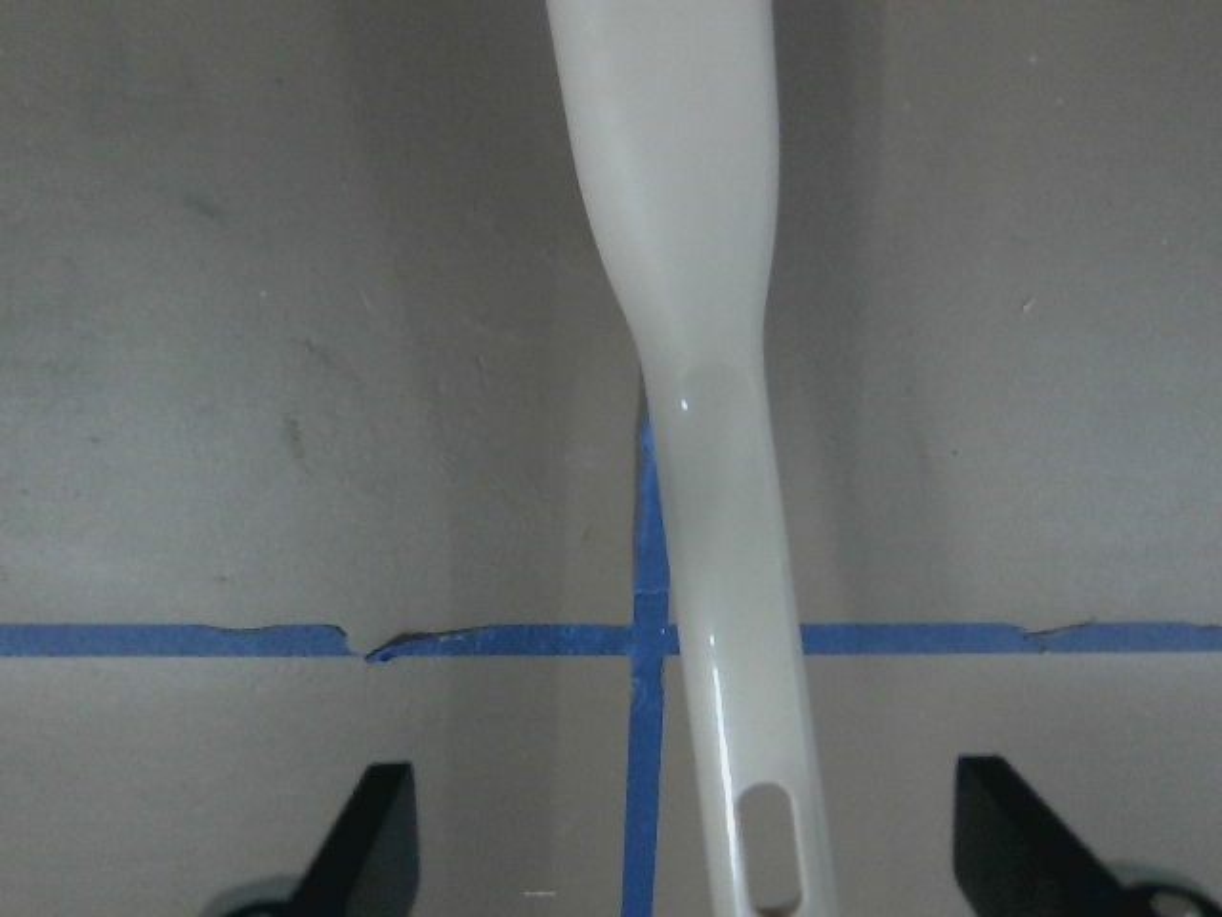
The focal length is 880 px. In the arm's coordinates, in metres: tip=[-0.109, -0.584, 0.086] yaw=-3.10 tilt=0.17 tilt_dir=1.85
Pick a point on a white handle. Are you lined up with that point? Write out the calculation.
White handle: at (669, 81)
Where the gripper would land: (646, 591)
Gap right in the picture ≈ 0.001 m
Gap up in the picture ≈ 0.122 m
Picture right, in the arm's axes = (cos(yaw), sin(yaw)) = (cos(-3.10), sin(-3.10)) = (-0.999, -0.042)
Picture up, in the arm's axes = (-sin(yaw), cos(yaw)) = (0.042, -0.999)
Move = gap right × picture right + gap up × picture up = 0.001 × (-0.999, -0.042) + 0.122 × (0.042, -0.999) = (0.004, -0.122) m
New position = tip + move = (-0.109, -0.584) + (0.004, -0.122) = (-0.105, -0.706) m
Length of the move = √(0.004² + (-0.122)²) = 0.122 m
Lined up (within 0.02 m)? 0.122 ≥ 0.02, so no
